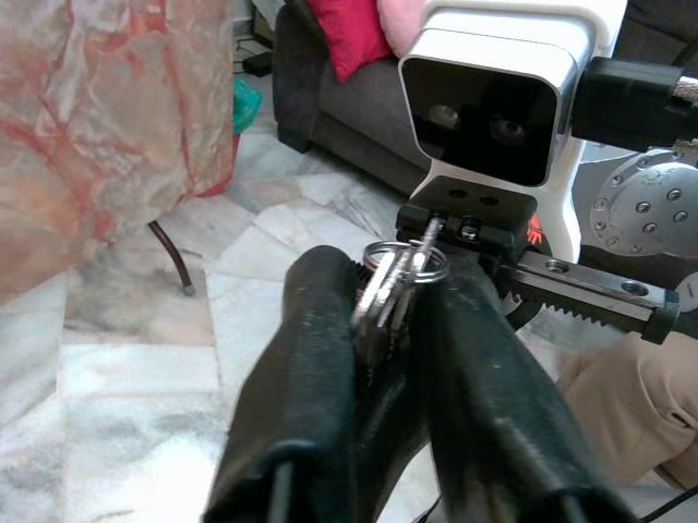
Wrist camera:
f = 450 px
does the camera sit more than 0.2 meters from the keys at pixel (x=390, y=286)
no
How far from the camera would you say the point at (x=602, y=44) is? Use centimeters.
Roughly 10.2 centimeters from the viewpoint.
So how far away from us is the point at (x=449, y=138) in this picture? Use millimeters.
That's 125 millimeters.
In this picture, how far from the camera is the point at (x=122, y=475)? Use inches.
31.2 inches from the camera.
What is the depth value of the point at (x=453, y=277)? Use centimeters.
The depth is 8.3 centimeters.
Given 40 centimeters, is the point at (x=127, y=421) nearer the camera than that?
no
